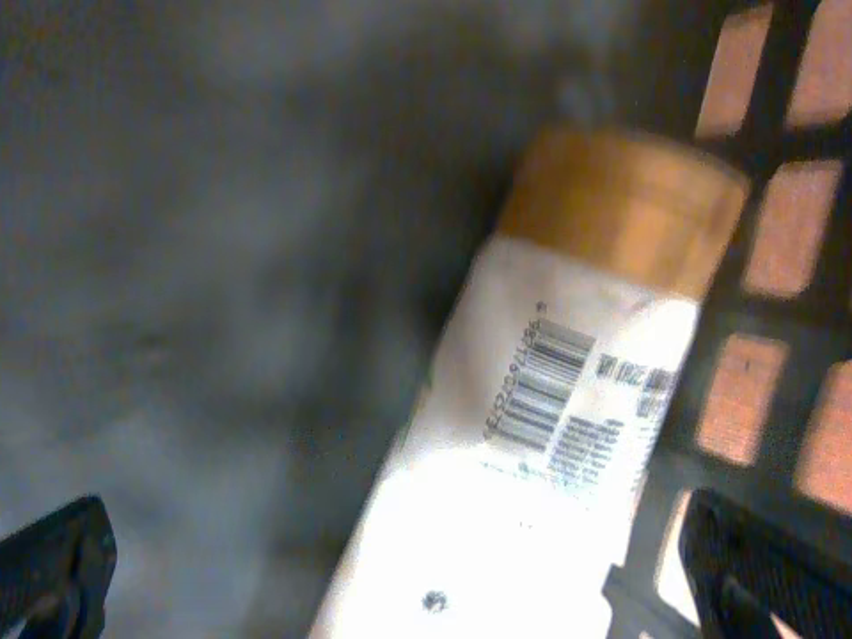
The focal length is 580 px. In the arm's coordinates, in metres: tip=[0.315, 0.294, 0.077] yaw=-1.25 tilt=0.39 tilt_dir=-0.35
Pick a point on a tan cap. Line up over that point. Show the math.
Tan cap: at (625, 201)
Where the gripper would land: (330, 391)
Error right in the image ~ 0.054 m
Error up in the image ~ 0.056 m
Image right, in the arm's axes = (cos(yaw), sin(yaw)) = (cos(-1.25), sin(-1.25)) = (0.315, -0.949)
Image up, in the arm's axes = (-sin(yaw), cos(yaw)) = (0.949, 0.315)
Move = error right * image right + error up * image up = 0.054 * (0.315, -0.949) + 0.056 * (0.949, 0.315) = (0.070, -0.034) m
Target = tip + move = (0.315, 0.294) + (0.070, -0.034) = (0.385, 0.260) m
Distance to move = sqrt(0.070**2 + (-0.034)**2) = 0.078 m
Lined up to begin with (within 0.02 m)? 0.078 >= 0.02, so no
